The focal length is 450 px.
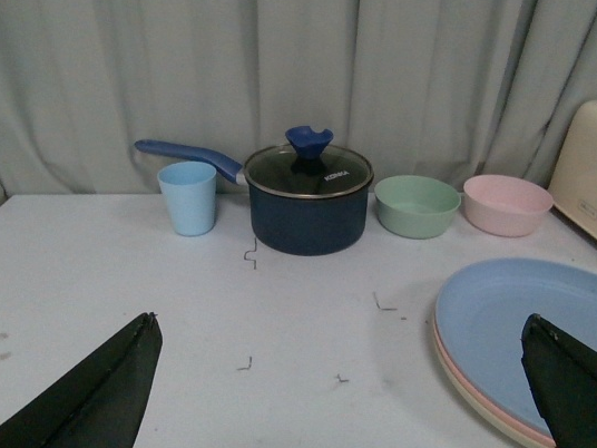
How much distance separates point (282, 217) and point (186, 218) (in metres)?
0.139

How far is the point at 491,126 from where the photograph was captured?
66.0cm

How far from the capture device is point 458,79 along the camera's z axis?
2.042 ft

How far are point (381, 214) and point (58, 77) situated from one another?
0.480 meters

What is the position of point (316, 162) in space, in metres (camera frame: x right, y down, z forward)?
(0.024, -0.082, 0.592)

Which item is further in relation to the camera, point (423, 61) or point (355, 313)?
point (423, 61)

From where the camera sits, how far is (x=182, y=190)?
1.856 ft

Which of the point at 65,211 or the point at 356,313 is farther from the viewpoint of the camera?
the point at 65,211

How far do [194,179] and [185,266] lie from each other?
0.133 m

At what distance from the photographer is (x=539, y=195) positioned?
65.5 centimetres

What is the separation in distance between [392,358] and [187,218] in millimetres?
323

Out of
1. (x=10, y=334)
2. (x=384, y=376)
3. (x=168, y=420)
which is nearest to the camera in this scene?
(x=168, y=420)

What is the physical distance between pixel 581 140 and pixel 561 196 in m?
0.085

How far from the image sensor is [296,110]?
63.1 cm

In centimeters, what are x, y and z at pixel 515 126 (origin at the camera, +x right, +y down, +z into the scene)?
(31.7, -14.3, 65.2)

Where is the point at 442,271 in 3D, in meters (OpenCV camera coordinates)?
(0.179, 0.059, 0.555)

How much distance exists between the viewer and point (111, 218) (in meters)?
0.659

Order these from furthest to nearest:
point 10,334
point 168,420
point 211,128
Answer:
point 211,128 → point 10,334 → point 168,420

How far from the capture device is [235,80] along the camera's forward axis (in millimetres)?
603

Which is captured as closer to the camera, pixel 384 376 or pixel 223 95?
pixel 384 376

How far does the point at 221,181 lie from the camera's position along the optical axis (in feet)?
2.296

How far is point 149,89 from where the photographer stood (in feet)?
1.988

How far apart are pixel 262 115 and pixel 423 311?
13.48 inches
